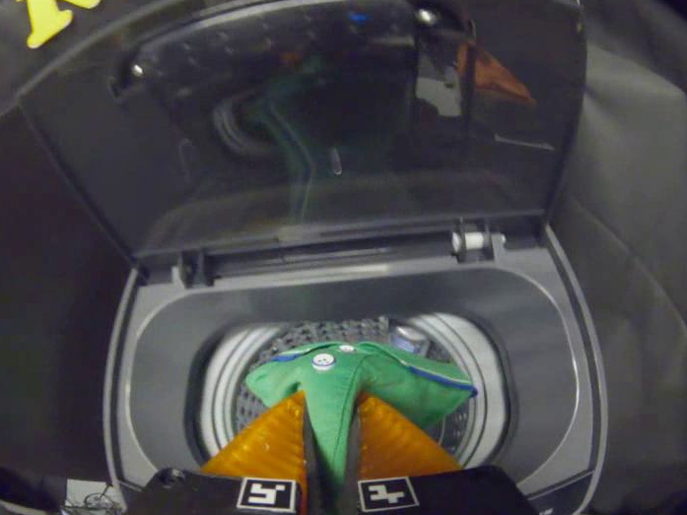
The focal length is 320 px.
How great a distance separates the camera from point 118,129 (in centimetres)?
14.4

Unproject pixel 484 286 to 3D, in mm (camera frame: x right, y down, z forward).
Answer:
(105, 24, 220)

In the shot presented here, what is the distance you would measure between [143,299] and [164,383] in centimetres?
8.6

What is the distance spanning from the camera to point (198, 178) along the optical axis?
0.603 ft

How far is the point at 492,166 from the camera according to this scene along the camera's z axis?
182 millimetres

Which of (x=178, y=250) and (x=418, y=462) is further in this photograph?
(x=178, y=250)

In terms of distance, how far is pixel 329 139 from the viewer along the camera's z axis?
17.0 cm

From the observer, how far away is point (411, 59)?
0.128 meters

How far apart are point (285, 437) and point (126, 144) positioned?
0.674ft

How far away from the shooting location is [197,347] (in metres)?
0.261

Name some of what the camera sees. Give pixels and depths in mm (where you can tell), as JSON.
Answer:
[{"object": "green garment", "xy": [346, 377], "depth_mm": 131}, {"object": "floor", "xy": [78, 488]}, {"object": "top-loading washing machine", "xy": [160, 343], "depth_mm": 229}]

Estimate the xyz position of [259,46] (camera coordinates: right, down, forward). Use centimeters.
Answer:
(-3.9, -11.8, 11.6)

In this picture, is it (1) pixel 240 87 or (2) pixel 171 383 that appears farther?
(2) pixel 171 383

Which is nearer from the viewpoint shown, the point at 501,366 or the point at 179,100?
the point at 179,100

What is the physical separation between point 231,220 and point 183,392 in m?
0.183

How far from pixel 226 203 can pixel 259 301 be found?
0.302 feet

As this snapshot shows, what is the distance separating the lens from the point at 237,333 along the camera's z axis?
274 mm

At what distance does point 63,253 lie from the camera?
8.50 inches
